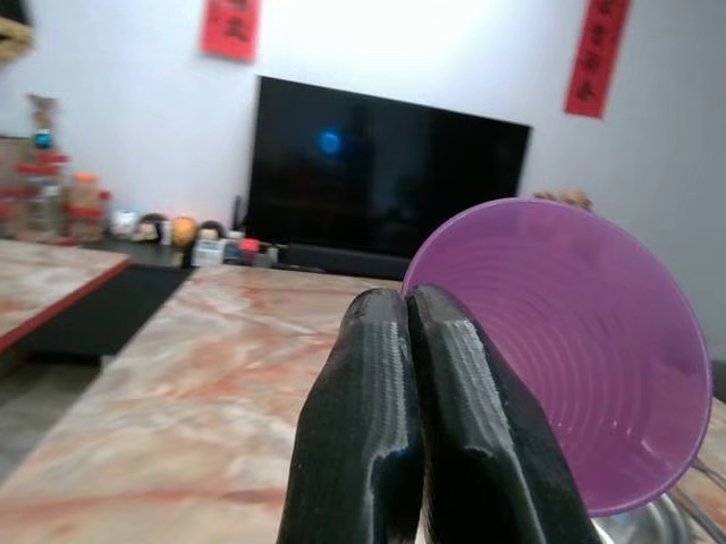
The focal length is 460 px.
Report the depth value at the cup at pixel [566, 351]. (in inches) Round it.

roughly 6 in

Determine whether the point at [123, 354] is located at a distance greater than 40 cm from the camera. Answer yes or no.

yes

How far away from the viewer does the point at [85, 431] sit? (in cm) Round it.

roughly 42 cm

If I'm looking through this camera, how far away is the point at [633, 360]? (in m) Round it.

roughly 0.13 m

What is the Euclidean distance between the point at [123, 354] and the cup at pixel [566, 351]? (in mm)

roughly 562 mm

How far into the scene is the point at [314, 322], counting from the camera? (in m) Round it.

roughly 0.77 m

